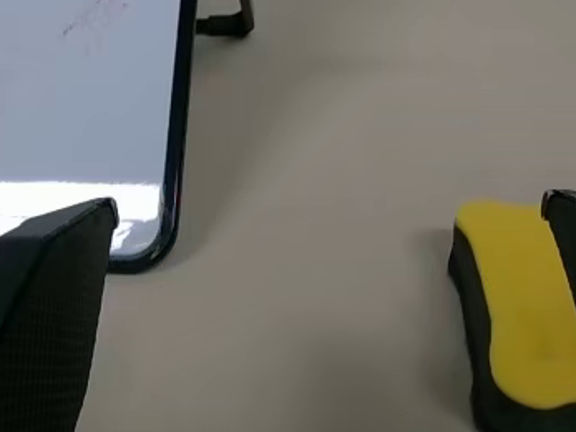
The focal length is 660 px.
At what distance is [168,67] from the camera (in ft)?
0.734

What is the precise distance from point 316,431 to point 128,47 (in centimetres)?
14.0

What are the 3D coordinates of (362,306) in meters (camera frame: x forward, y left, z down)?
(0.215, -0.024, 0.029)

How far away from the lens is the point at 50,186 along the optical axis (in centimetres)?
22.0

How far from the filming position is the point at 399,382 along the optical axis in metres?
0.195

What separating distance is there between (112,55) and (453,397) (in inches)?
6.16

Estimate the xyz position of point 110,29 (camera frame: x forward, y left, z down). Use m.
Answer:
(0.226, 0.063, -0.066)

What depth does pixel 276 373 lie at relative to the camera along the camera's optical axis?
19.7 cm

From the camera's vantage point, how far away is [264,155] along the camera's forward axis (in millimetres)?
268

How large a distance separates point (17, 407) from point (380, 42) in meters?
0.285

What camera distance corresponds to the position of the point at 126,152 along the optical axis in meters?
0.220

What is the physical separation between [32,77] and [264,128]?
97 millimetres

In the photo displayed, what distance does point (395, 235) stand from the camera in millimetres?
235

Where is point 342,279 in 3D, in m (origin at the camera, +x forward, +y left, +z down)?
(0.222, -0.018, 0.021)

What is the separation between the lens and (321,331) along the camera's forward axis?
208 mm

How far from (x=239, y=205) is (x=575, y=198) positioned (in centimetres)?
16.4

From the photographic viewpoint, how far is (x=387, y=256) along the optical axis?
0.228 m
